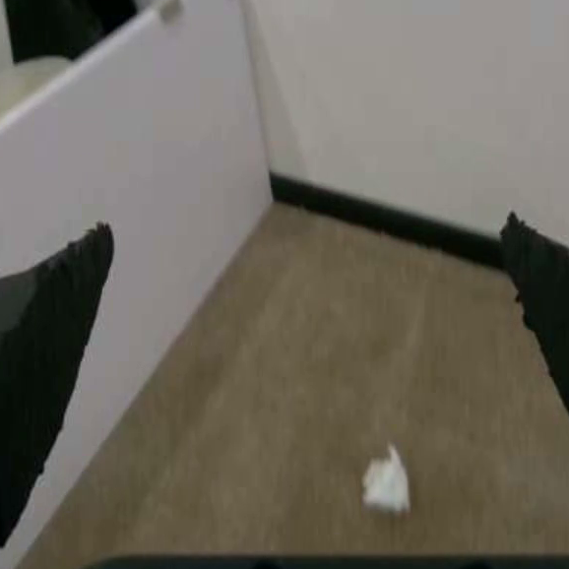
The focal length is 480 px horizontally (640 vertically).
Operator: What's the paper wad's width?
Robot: 0.060m
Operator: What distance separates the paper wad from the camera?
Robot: 0.615m
